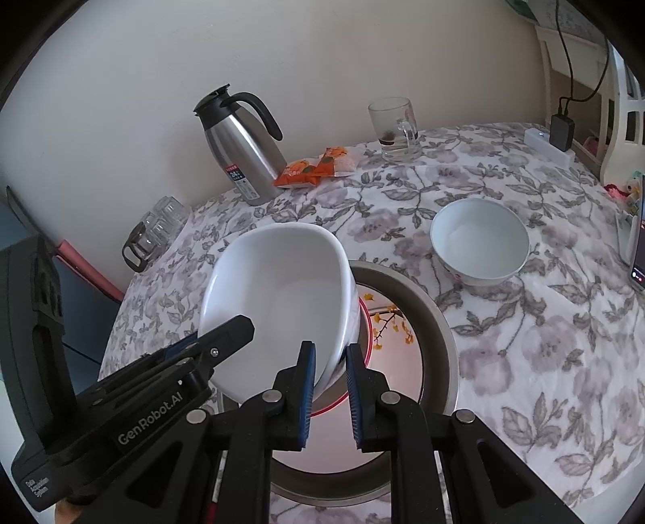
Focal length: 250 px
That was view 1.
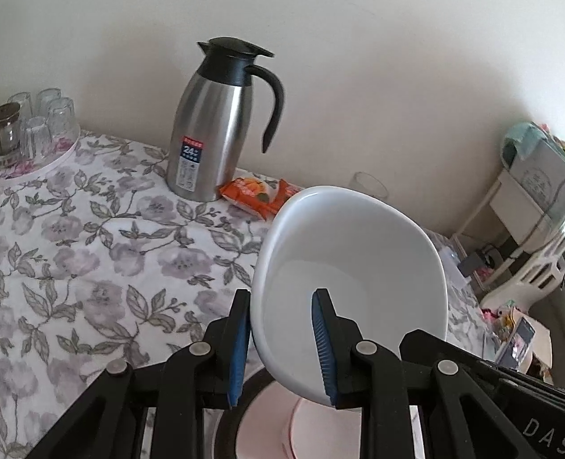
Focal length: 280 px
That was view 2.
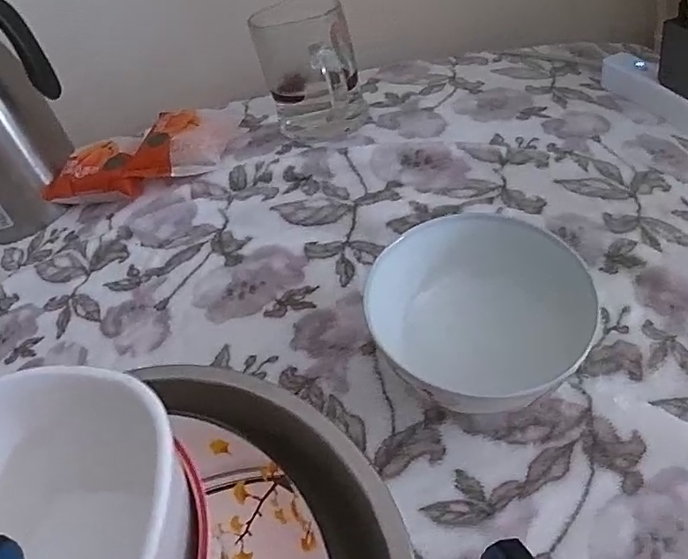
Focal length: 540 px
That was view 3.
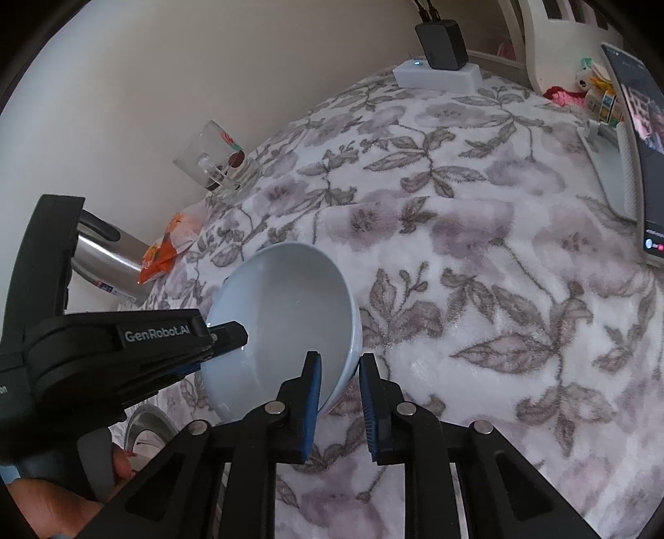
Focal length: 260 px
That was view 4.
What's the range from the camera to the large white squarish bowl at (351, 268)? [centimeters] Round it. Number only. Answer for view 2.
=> 17
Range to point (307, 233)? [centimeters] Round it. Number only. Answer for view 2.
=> 16
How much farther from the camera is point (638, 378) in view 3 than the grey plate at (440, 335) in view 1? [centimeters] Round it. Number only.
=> 8
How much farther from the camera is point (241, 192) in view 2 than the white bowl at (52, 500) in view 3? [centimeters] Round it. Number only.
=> 29
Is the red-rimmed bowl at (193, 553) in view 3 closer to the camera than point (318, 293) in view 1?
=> Yes
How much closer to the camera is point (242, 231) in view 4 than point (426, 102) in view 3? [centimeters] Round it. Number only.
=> 20
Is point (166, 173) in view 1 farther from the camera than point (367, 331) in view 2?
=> Yes
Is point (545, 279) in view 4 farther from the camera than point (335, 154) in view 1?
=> No
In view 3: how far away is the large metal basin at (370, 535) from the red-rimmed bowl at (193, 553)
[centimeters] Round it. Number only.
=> 6
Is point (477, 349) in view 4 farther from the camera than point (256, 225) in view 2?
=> No
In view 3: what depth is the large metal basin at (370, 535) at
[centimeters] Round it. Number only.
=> 17
